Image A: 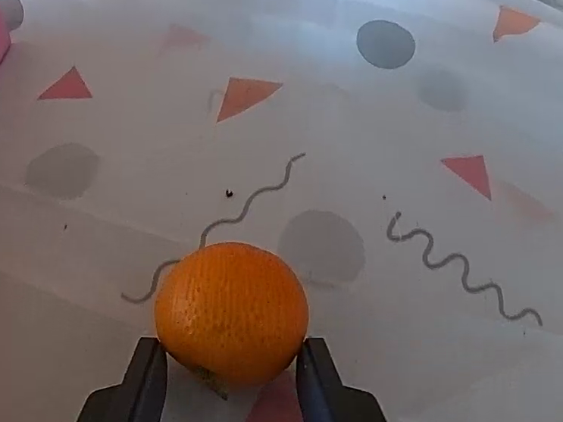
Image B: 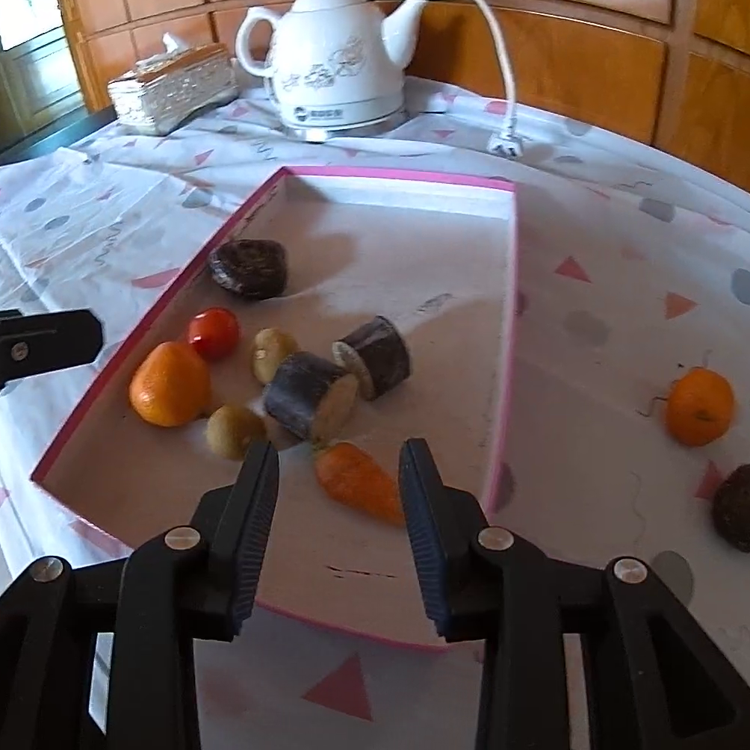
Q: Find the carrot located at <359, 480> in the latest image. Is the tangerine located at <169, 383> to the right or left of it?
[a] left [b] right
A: a
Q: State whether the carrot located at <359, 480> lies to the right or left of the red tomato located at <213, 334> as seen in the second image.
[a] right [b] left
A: a
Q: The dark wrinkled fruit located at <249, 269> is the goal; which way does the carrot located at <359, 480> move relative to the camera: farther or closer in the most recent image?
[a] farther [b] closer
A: a
